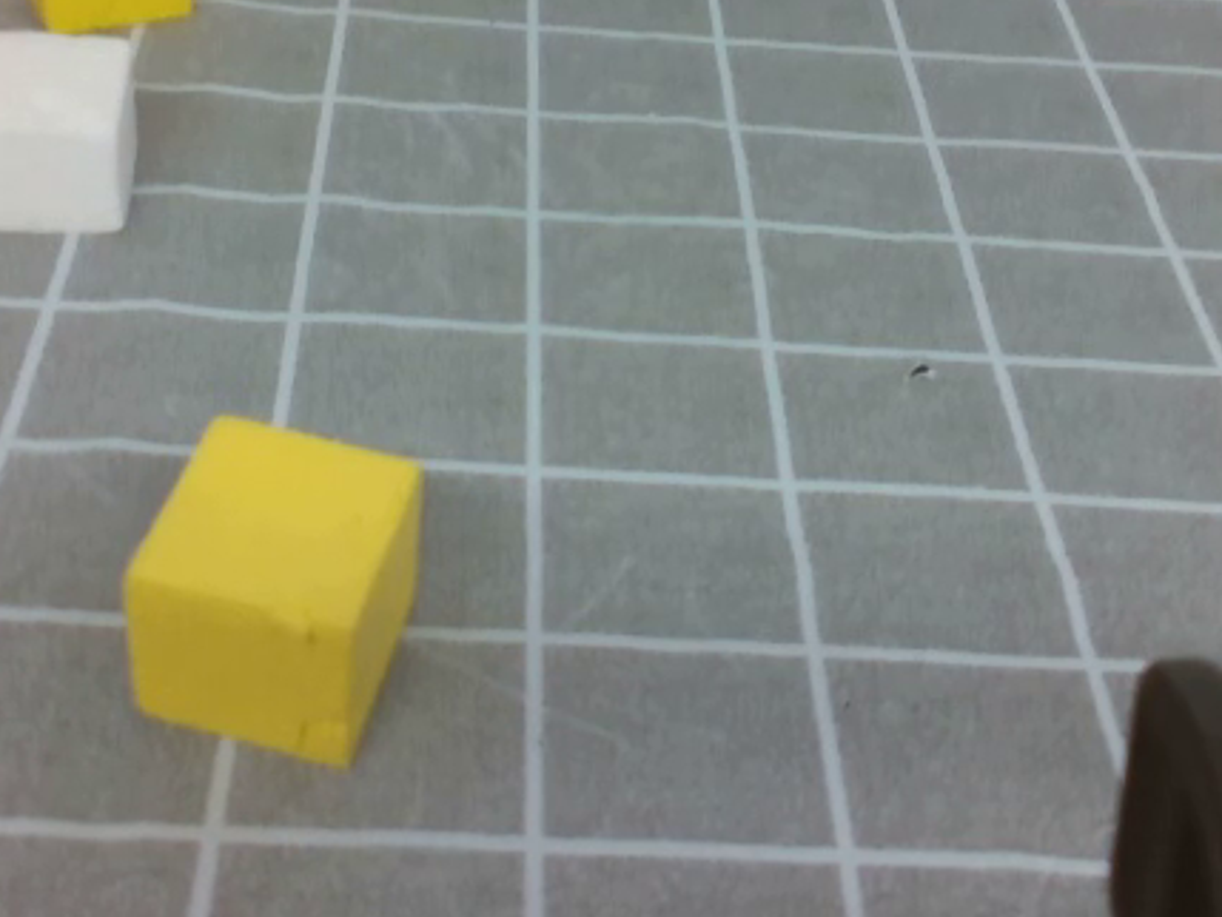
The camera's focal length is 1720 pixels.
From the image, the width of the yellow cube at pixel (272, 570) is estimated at 0.04m.
